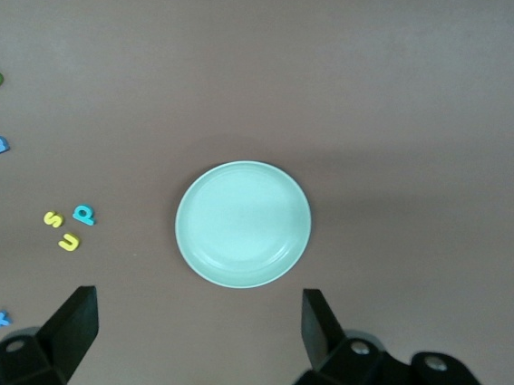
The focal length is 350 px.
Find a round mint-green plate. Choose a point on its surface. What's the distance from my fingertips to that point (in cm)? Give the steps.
Where the fingertips would meet: at (203, 296), depth: about 16.4 cm
Round mint-green plate: at (243, 217), depth: about 53.2 cm
Forward = object depth - fingertip depth = 53.2 - 16.4 = 36.8 cm
Right of the fingertips: about 3.7 cm
Down from the fingertips: about 1.4 cm
Straight-line distance = sqrt(forward^2 + right^2 + down^2) = sqrt(36.8^2 + 3.7^2 + 1.4^2) = 37.0 cm
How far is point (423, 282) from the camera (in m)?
0.572
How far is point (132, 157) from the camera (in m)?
0.509
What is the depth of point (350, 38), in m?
0.487
